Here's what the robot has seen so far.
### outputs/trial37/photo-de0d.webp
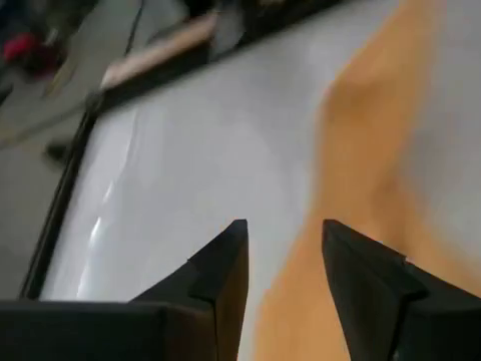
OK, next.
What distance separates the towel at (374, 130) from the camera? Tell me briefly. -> About 34.3 cm from the camera.
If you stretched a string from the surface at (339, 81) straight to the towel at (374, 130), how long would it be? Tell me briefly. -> Around 9.8 cm.
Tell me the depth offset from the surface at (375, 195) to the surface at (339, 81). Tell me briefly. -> 10.4 cm farther.
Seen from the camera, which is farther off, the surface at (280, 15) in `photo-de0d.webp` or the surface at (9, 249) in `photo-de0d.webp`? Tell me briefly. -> Looks like the surface at (9, 249) in `photo-de0d.webp`.
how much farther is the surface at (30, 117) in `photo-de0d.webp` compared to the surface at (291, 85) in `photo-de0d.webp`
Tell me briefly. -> 285.1 cm more distance.
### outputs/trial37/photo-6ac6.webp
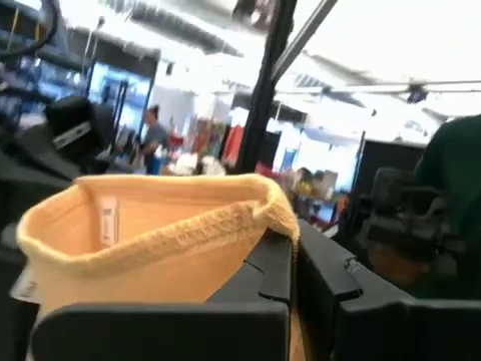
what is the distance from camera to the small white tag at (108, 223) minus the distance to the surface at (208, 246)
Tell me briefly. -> 4.8 cm more distance.
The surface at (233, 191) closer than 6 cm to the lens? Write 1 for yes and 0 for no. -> 0
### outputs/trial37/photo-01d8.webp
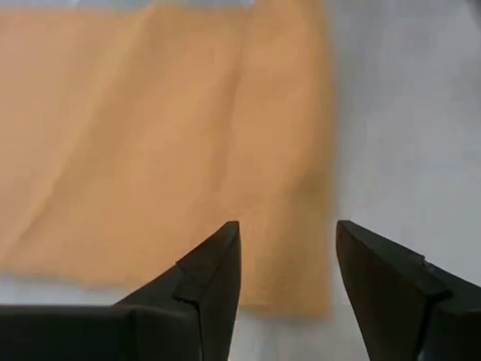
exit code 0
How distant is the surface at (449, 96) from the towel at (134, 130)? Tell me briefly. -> 21.3 cm or so.
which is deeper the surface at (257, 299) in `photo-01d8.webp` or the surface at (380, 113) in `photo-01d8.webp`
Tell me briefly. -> The surface at (380, 113) in `photo-01d8.webp` lies farther out.
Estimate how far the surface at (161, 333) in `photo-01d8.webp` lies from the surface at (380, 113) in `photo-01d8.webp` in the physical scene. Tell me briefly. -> I get 20.3 cm.
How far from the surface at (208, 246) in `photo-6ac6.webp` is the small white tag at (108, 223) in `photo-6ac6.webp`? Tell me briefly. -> Roughly 6.9 cm in a straight line.
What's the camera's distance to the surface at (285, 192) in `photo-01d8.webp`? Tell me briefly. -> It's 18.4 cm away.
